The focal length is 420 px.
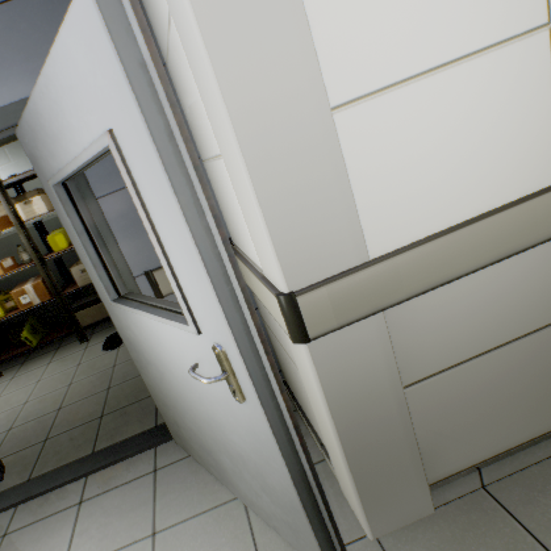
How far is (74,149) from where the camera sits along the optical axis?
150cm

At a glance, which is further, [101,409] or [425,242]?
[101,409]

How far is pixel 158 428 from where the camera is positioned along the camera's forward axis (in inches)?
114

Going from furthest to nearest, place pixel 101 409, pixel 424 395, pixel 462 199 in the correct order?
pixel 101 409
pixel 424 395
pixel 462 199

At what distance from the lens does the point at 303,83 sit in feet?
4.01

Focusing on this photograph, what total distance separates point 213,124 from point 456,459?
1.60 m

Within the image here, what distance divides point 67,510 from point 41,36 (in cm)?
265

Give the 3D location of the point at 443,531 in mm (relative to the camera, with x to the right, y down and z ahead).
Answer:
(661, 1020, 1647)

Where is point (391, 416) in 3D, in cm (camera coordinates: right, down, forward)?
(42, 53, 157)

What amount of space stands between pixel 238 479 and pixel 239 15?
178 centimetres

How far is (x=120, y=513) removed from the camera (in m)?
2.24

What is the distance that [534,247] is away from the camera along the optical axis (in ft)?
5.21

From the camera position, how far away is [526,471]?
180cm

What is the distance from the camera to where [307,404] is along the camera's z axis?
2171 millimetres

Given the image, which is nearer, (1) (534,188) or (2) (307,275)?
(2) (307,275)

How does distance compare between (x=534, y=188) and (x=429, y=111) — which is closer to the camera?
(x=429, y=111)

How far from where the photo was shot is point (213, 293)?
117cm

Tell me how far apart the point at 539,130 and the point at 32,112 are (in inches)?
72.9

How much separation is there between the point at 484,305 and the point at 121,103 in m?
1.37

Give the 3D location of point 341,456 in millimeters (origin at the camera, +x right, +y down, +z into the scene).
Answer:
(245, 692, 1566)

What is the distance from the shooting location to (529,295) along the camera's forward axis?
1632mm

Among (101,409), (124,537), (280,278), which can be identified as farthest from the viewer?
(101,409)

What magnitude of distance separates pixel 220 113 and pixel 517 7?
3.06ft
